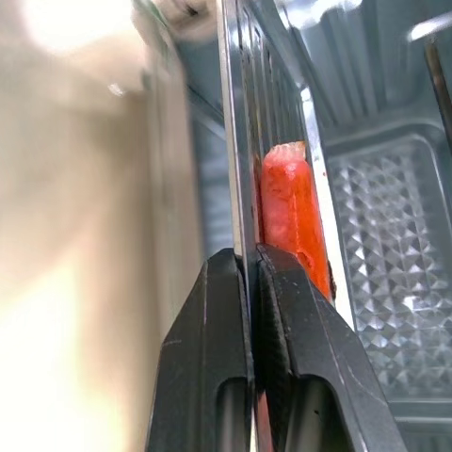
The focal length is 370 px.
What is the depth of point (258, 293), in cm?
8.0
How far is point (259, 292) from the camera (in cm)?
8.0
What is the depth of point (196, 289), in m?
0.076
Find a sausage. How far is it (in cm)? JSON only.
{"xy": [289, 200], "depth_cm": 10.6}
